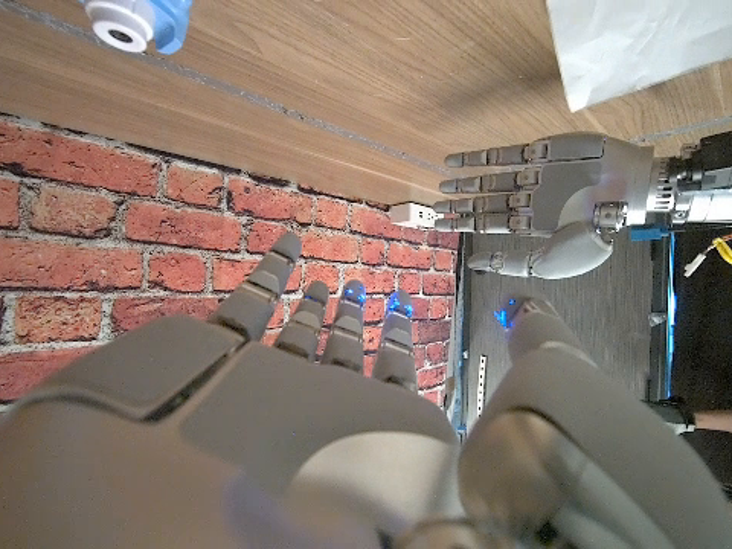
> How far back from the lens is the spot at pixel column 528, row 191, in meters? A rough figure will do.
approx. 0.34m
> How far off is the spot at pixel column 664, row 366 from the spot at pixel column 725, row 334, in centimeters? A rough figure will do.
approx. 25cm
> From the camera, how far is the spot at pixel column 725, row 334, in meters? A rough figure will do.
approx. 1.38m
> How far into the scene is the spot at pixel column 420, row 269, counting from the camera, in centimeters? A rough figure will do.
approx. 101cm
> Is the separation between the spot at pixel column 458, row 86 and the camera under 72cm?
yes
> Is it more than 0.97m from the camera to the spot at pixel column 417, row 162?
no
